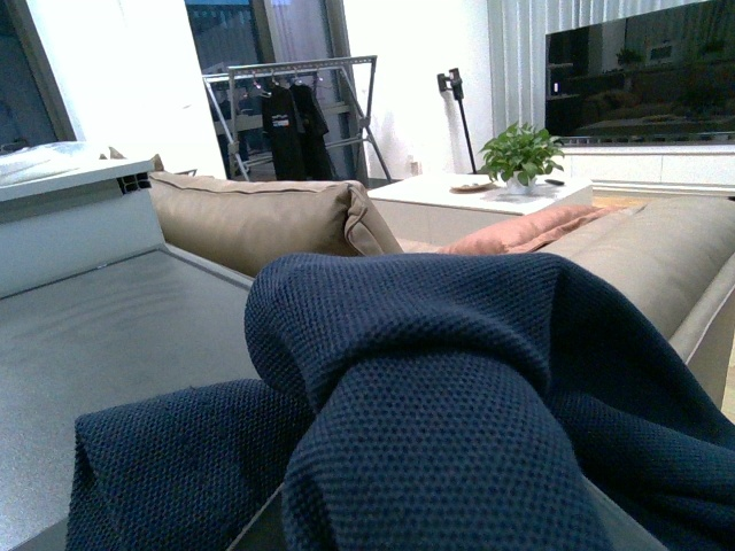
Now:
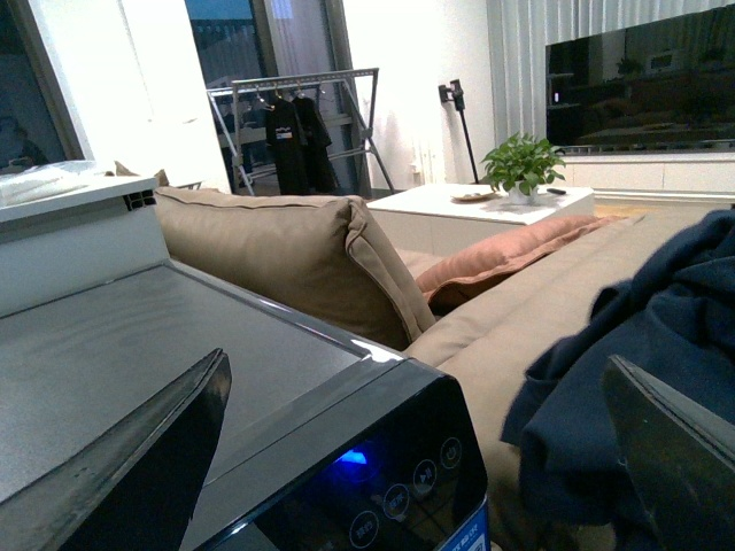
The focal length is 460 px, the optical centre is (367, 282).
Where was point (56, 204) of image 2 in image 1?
[47, 186]
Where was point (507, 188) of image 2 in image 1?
[505, 178]
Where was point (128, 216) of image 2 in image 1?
[121, 199]
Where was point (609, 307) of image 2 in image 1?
moved
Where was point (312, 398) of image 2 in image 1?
hidden
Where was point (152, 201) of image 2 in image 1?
[147, 184]
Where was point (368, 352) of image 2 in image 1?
hidden
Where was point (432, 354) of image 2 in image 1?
hidden
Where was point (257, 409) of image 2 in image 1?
hidden
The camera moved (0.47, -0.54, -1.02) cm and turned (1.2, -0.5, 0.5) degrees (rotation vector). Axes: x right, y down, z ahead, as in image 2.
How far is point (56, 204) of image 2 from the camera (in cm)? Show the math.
In image 1: (47, 186)
Lens distortion: small
Corrected for the turn = (47, 186) rotated by (-1.2, 0.5, -0.5) degrees = (53, 199)
Parallax in y = 199 - 204 = -5 px, too small to triangulate
Depth ≈ 55.6 cm
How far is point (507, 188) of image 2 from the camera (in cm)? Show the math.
In image 1: (505, 178)
Lens distortion: small
Corrected for the turn = (505, 178) rotated by (-1.2, 0.5, -0.5) degrees = (508, 187)
Parallax in x = 508 - 507 = 1 px, too small to triangulate
Depth ≈ 224.4 cm
